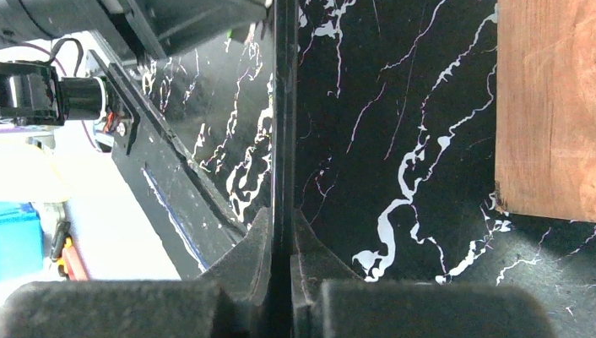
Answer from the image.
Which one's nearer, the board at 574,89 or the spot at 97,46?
board at 574,89
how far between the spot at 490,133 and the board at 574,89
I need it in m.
0.042
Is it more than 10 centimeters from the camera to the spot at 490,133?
Yes
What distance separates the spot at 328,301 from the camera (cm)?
3.6
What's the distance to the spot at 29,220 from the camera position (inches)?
30.1
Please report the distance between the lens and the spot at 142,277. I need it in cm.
55.1
